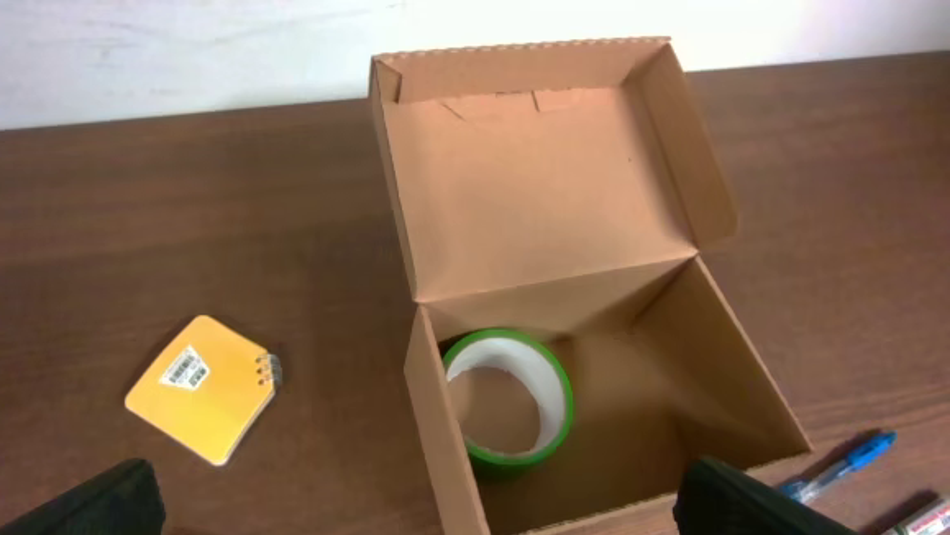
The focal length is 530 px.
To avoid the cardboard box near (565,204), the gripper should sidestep left.
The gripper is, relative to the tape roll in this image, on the left.
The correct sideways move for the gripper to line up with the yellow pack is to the left.
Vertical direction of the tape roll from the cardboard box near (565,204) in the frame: down
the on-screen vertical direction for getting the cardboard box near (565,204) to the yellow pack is down
